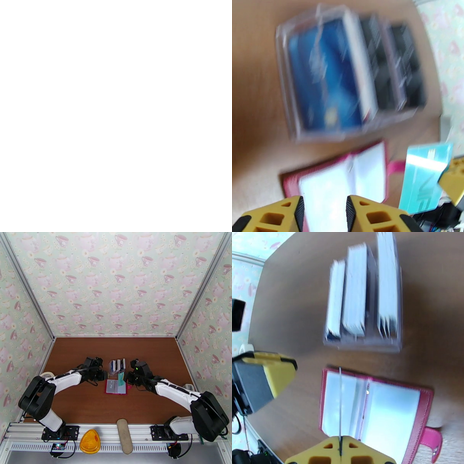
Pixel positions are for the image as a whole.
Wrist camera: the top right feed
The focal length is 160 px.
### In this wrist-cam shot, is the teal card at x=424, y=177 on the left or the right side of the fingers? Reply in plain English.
To reach the teal card at x=424, y=177, the hand has to go right.

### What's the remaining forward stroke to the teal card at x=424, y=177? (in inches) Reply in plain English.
The remaining forward travel before the fingers are even with the teal card at x=424, y=177 is 0.9 inches.

